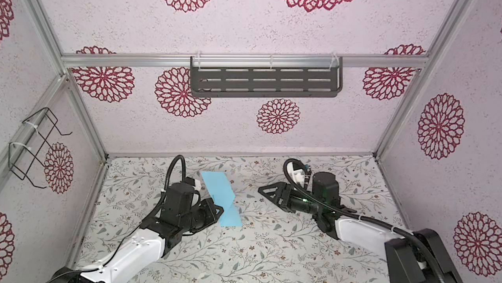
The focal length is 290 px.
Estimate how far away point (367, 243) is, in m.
0.600
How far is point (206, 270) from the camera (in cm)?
91.7
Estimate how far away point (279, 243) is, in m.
0.983
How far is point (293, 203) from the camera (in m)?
0.808
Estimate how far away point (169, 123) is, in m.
1.166
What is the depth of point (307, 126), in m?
1.189
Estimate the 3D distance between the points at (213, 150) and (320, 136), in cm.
45.6
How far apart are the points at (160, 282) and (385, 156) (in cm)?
104.2
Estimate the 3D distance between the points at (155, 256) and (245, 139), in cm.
75.0
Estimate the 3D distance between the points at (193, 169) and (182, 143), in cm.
13.3
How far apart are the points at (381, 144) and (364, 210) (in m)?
0.339
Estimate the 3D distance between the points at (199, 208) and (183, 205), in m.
0.098
